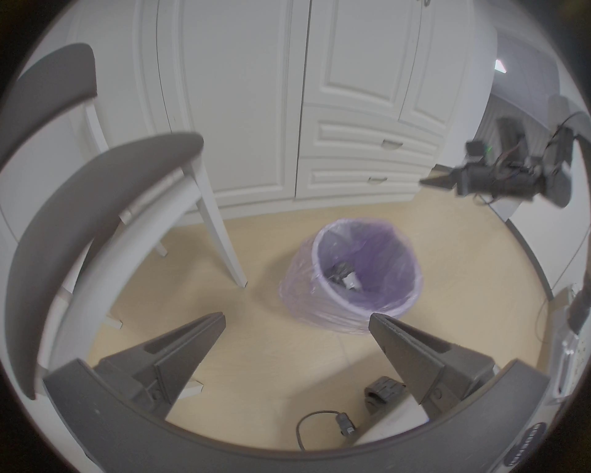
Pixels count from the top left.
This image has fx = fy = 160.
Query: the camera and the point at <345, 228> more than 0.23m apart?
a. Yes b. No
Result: a
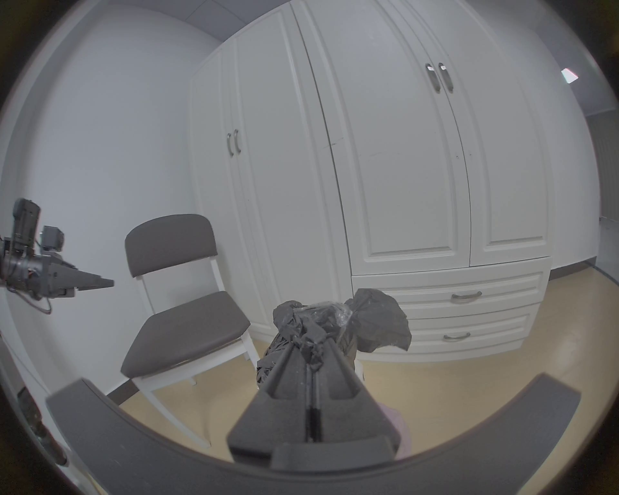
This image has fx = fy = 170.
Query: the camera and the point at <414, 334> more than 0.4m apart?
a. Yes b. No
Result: a
